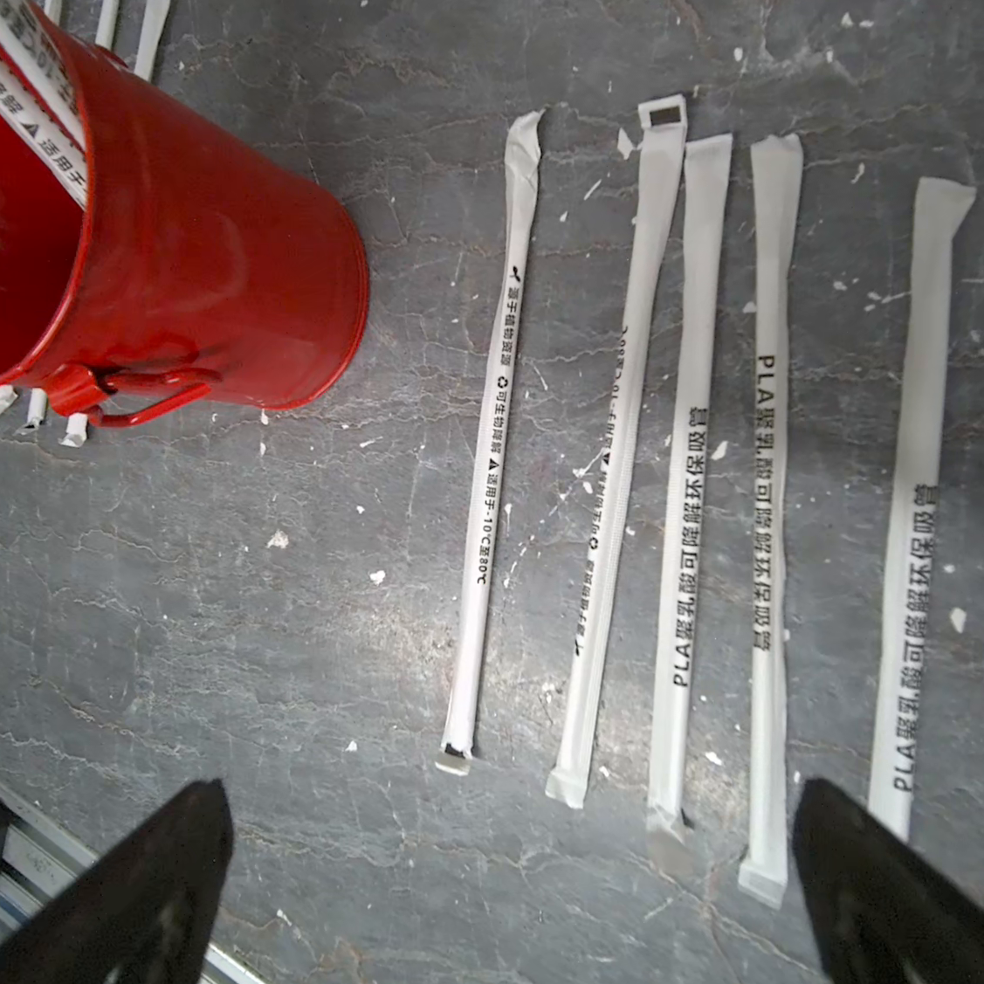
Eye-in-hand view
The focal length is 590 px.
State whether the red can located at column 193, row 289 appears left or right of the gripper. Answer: Left.
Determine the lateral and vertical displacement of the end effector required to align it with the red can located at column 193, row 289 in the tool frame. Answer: The gripper should go 0.094m to the left and 0.057m up.
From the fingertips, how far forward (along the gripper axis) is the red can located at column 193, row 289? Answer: Looks like 0.106m.
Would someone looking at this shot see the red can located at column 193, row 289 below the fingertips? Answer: No.
